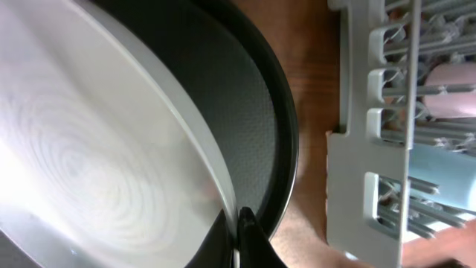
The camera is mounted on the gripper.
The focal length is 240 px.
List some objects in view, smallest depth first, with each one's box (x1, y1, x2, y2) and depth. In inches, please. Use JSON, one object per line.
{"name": "black round tray", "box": [93, 0, 298, 237], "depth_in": 10.3}
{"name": "light blue cup", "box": [409, 144, 476, 211], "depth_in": 10.9}
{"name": "gray dish rack", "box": [327, 0, 476, 267], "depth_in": 11.0}
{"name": "pink cup", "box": [424, 63, 476, 118], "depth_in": 11.9}

